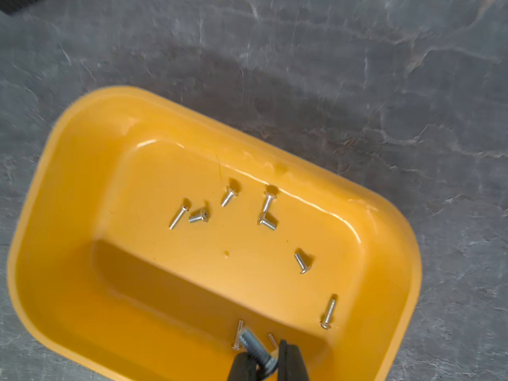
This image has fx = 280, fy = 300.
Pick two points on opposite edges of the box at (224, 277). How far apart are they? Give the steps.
Actual size ≈ 24.8 cm
Opposite edges: (29, 191), (396, 353)
Apparent size = √((396 - 29)² + (353 - 191)²) = 401 px
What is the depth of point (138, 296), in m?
0.237
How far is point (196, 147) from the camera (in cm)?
22.7
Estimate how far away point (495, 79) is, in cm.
22.5
